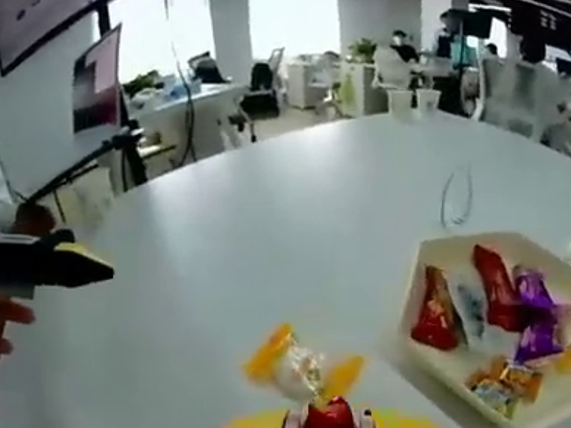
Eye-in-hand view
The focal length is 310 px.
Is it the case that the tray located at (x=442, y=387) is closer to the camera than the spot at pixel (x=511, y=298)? yes
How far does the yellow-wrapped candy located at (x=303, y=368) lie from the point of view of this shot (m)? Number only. 0.190
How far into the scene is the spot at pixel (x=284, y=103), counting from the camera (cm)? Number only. 478.3
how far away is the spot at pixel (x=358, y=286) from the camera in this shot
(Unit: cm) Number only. 27.4
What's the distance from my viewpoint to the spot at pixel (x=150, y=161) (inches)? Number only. 137.8
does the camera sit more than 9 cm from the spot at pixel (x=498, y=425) yes
